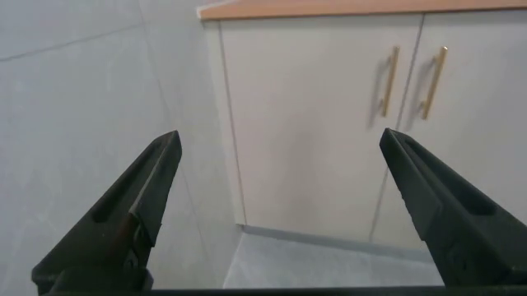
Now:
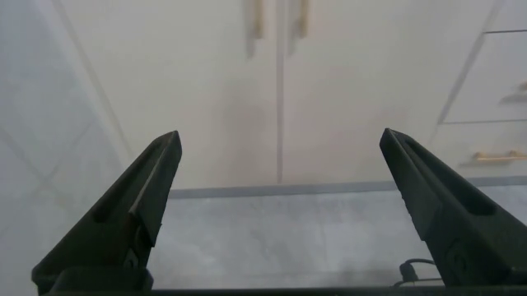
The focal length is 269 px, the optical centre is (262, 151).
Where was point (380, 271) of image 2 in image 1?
out of view
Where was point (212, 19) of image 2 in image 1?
[345, 97]
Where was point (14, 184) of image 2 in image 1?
[180, 212]
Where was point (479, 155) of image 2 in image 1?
out of view
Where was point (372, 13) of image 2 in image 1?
[497, 103]
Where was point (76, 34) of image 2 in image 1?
[231, 98]
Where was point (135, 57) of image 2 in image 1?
[272, 118]
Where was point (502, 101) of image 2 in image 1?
out of view
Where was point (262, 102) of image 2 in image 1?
[371, 166]
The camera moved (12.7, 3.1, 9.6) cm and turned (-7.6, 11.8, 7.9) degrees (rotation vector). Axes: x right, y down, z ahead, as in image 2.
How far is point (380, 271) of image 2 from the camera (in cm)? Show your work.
Same point in image 1: out of view, so can't triangulate
Depth by eye ≈ 71.5 cm
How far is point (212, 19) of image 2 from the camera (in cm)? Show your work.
Same point in image 1: (345, 97)
Lens distortion: small
Corrected for the turn = (345, 97) rotated by (7.6, -11.8, -7.9) degrees = (279, 54)
Parallax in x = 279 − 212 = 67 px
Pixels from centre = 279 − 262 = 17 px
Depth = (focal length × move right − pixels from centre × move ahead) / parallax = (269 × 12.7 − 17 × 9.6) / 67 = (3416.3 − 163.2) / 67 = 3253.1 / 67 = 48.6 cm
